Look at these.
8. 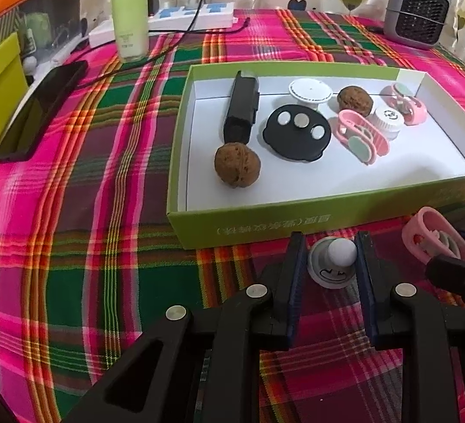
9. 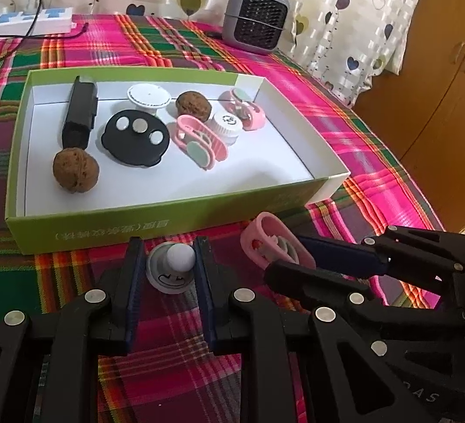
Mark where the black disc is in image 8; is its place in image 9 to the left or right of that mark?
left

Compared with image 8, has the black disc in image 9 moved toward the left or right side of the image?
left

